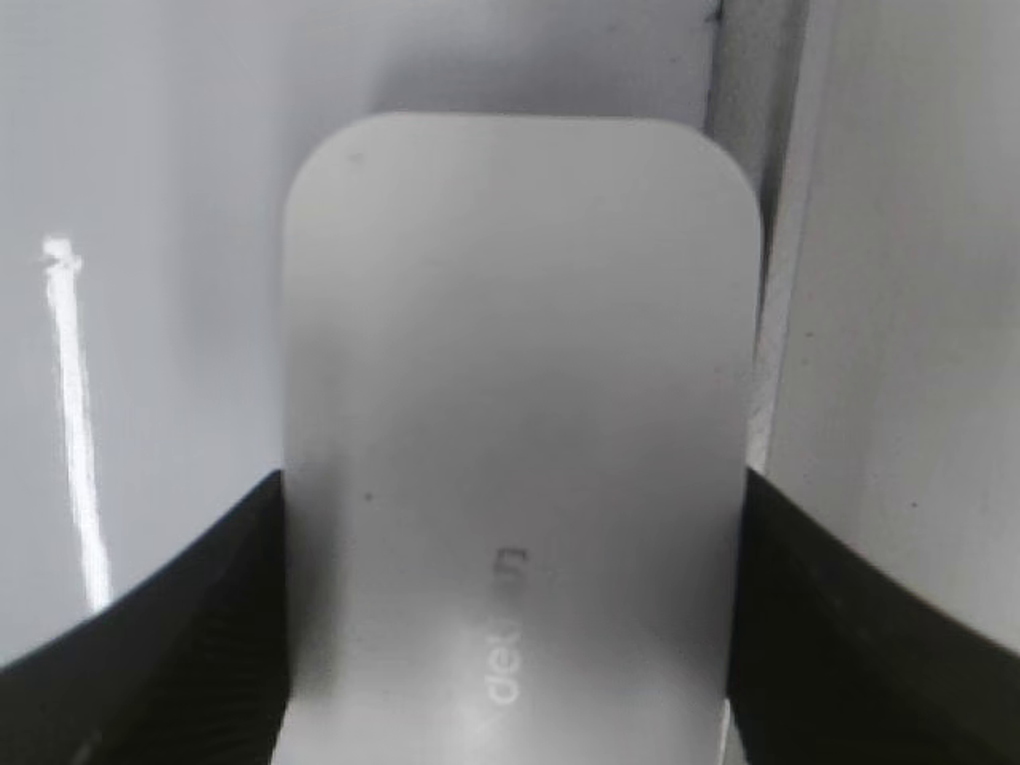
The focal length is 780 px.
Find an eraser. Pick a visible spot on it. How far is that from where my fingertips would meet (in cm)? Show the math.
Where the fingertips would meet: at (506, 517), depth ≈ 12.1 cm
Eraser: at (520, 368), depth ≈ 9.8 cm
Ahead = object depth - fingertip depth = 9.8 - 12.1 = -2.3 cm
Right of the fingertips ≈ 0.2 cm
Down from the fingertips ≈ -2.3 cm
Straight-line distance = √(ahead² + right² + down²) = √((-2.3)² + 0.2² + (-2.3)²) = 3.3 cm
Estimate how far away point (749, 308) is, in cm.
9.8
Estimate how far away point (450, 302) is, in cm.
9.7
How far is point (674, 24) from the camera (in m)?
0.13
